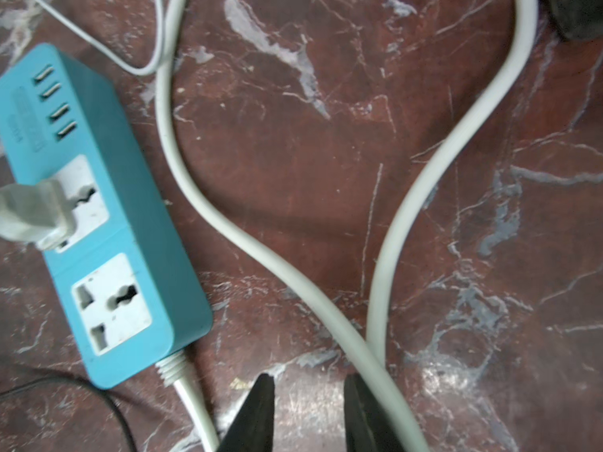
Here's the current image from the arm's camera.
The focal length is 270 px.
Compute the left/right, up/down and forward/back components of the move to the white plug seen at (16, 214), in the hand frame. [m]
0.121 metres left, 0.045 metres up, 0.038 metres forward
